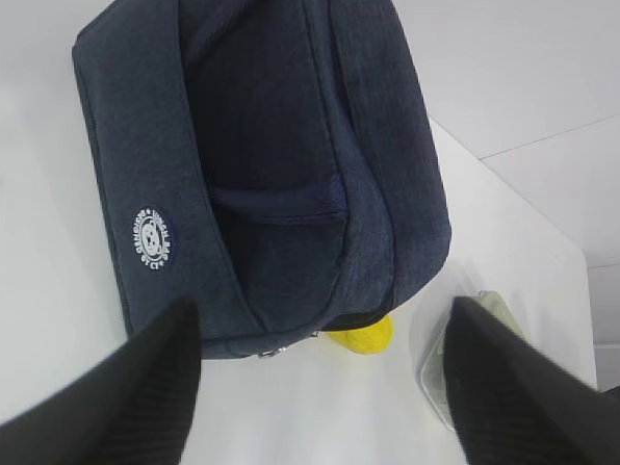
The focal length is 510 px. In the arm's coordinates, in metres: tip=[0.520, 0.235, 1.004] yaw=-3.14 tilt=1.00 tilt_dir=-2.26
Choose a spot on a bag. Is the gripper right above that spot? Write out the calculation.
Bag: at (274, 143)
Where the gripper would land: (7, 356)
Offset right in the image: about 0.046 m
Offset up in the image: about 0.091 m
Image right, in the arm's axes = (cos(yaw), sin(yaw)) = (cos(-3.14), sin(-3.14)) = (-1.000, -0.002)
Image up, in the arm's axes = (-sin(yaw), cos(yaw)) = (0.002, -1.000)
Move = offset right * image right + offset up * image up = 0.046 * (-1.000, -0.002) + 0.091 * (0.002, -1.000) = (-0.046, -0.091) m
Target = tip + move = (0.520, 0.235) + (-0.046, -0.091) = (0.474, 0.144) m
Distance to move = sqrt((-0.046)^2 + (-0.091)^2) = 0.102 m
Lined up (within 0.02 m)? 0.102 >= 0.02, so no
